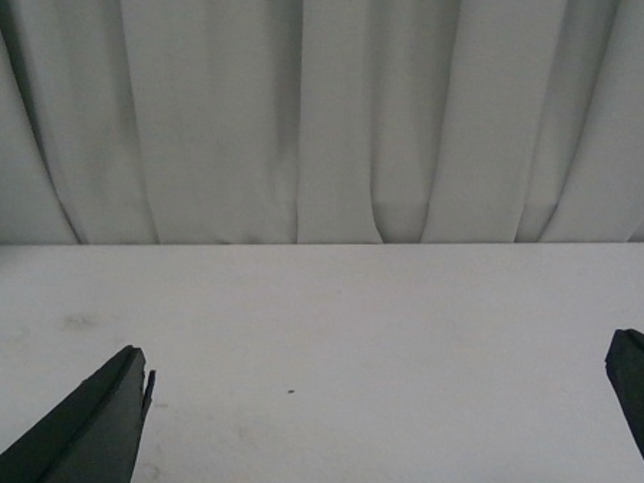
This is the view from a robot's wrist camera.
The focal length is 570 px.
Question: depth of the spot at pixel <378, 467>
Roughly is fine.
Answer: 39 cm

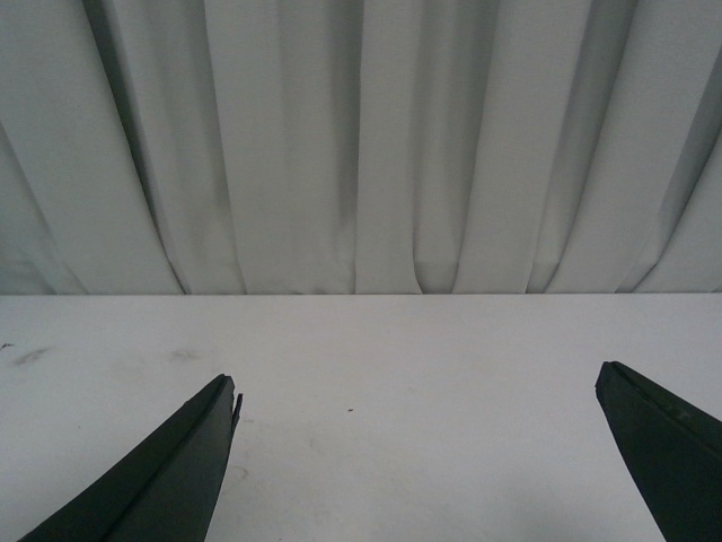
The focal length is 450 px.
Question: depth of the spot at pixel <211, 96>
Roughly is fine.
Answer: 45 cm

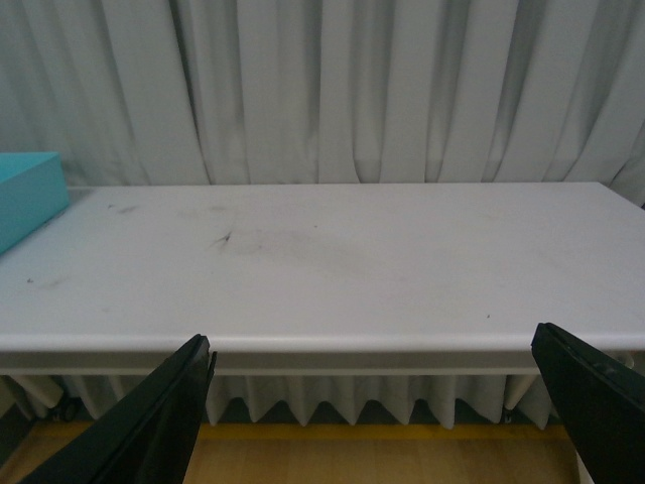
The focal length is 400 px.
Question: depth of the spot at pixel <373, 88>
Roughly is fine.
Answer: 69 cm

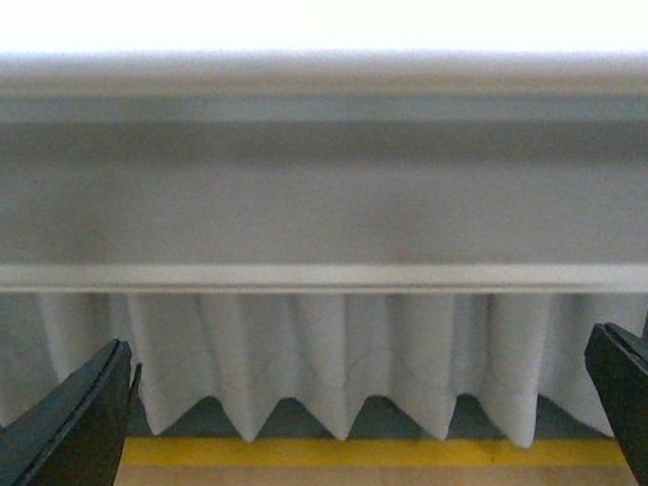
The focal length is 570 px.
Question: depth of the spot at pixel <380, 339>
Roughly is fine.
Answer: 85 cm

